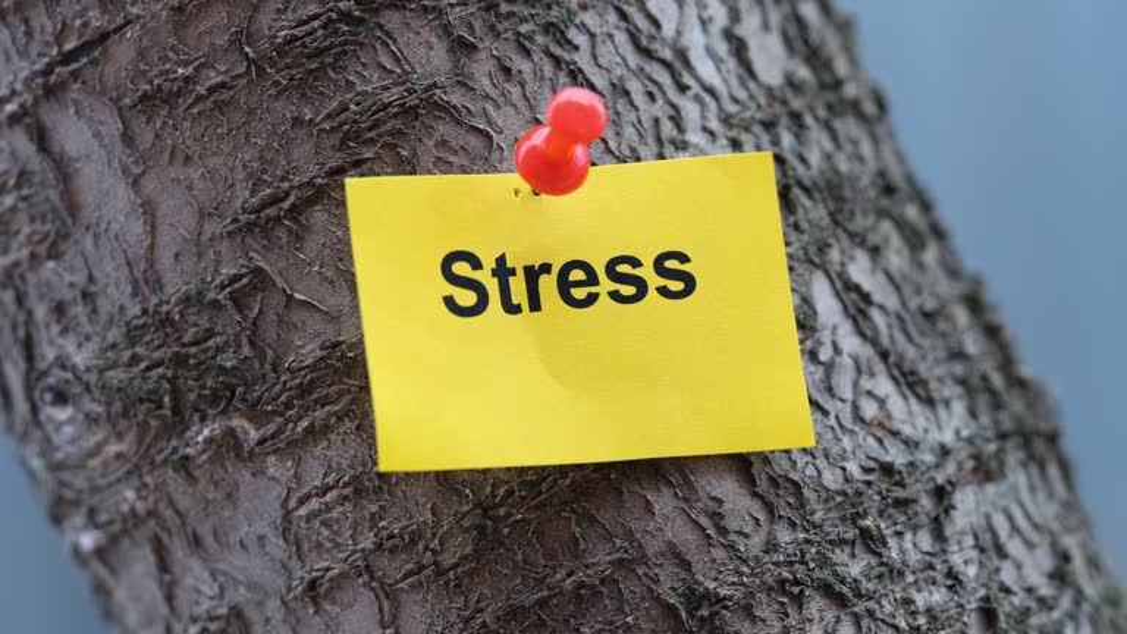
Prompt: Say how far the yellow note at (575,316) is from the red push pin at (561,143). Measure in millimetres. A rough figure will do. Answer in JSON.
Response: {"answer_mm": 27}

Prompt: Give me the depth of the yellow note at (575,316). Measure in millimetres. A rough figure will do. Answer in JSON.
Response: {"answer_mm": 205}

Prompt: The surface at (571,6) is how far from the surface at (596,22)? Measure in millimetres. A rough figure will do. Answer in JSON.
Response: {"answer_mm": 5}

